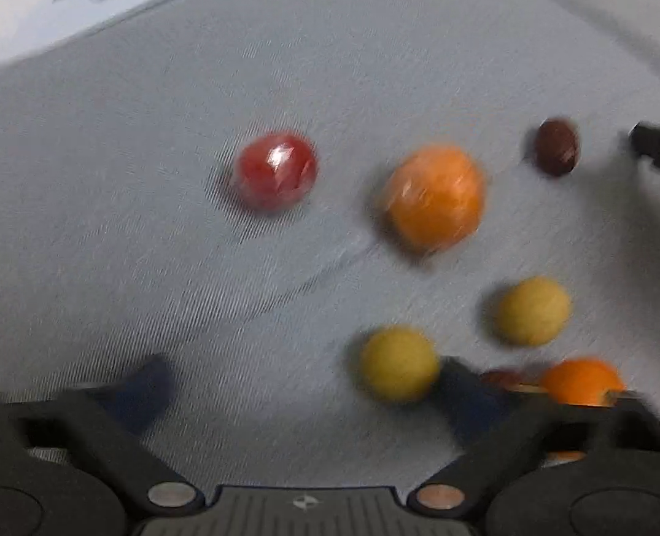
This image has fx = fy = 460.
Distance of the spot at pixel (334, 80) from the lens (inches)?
The spot at pixel (334, 80) sits about 7.9in away.
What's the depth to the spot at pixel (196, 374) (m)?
Somewhere near 0.147m.
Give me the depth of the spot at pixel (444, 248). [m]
Roughly 0.163m.
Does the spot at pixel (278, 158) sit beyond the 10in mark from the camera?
No.
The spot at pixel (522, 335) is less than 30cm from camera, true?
Yes.
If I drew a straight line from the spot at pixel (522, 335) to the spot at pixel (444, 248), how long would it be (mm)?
Best guess: 43mm.
